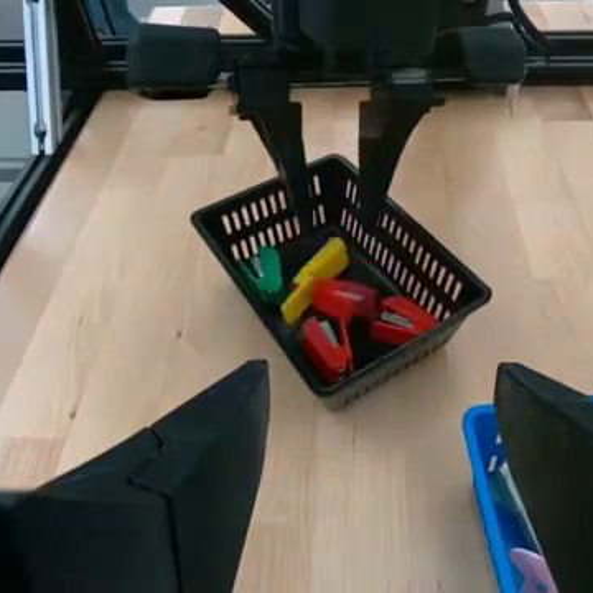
Input: By how much should the gripper move forward to bring its tips level with the black basket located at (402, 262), in centimetres? Round it. Digits only.
Output: 23
